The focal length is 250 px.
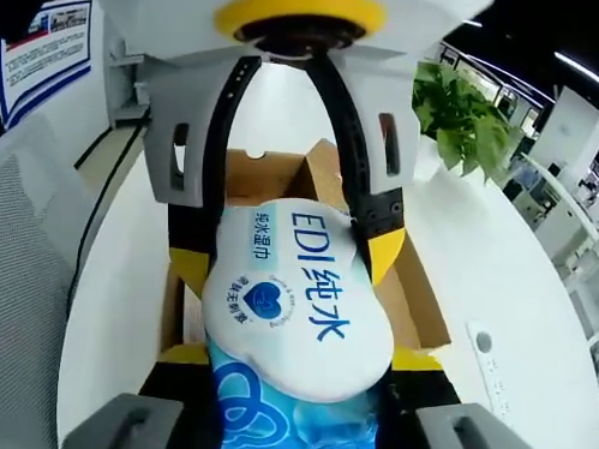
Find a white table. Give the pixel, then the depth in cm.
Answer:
(469, 277), 39.6 cm

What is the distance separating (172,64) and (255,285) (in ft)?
0.279

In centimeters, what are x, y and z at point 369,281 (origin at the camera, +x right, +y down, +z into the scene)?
(3.0, 2.5, 10.6)

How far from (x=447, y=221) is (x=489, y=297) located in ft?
0.658

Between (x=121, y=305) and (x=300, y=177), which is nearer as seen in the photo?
(x=121, y=305)

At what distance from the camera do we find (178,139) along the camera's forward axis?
8.7 cm

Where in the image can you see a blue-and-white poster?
[37,37]

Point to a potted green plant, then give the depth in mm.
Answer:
(460, 121), 433 mm

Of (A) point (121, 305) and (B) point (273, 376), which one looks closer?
(B) point (273, 376)

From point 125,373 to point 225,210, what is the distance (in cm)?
22.9

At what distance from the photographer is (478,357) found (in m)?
0.280

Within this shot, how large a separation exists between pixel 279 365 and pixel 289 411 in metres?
0.017

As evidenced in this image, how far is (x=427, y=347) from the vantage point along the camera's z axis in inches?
10.35

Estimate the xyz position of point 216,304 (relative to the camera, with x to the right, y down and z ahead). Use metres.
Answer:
(-0.031, 0.029, 0.087)

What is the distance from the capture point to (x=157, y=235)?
0.322 meters

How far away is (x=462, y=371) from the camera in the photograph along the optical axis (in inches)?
10.30

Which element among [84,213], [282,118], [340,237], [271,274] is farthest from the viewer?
[282,118]

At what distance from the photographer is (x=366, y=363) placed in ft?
0.251

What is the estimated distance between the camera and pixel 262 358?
74 millimetres

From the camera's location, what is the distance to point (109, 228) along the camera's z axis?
12.12 inches
